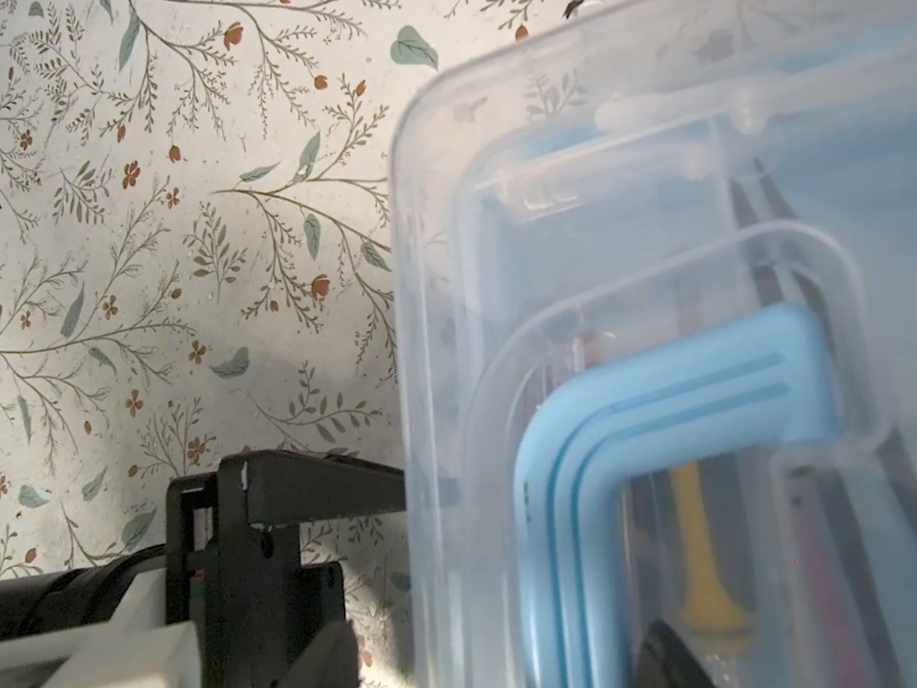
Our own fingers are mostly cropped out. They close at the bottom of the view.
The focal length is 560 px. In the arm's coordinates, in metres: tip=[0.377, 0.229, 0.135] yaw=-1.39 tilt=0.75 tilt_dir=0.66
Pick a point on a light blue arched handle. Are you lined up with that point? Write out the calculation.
Light blue arched handle: at (735, 387)
Spot straight below the gripper: (625, 541)
Error right in the image: about 0.040 m
Error up in the image: about 0.042 m
Image right, in the arm's axes = (cos(yaw), sin(yaw)) = (cos(-1.39), sin(-1.39)) = (0.180, -0.984)
Image up, in the arm's axes = (-sin(yaw), cos(yaw)) = (0.984, 0.180)
Move = error right * image right + error up * image up = 0.040 * (0.180, -0.984) + 0.042 * (0.984, 0.180) = (0.049, -0.032) m
New position = tip + move = (0.377, 0.229) + (0.049, -0.032) = (0.426, 0.197) m
Distance to move = sqrt(0.049^2 + (-0.032)^2) = 0.059 m
Lined up (within 0.02 m)? 0.059 >= 0.02, so no
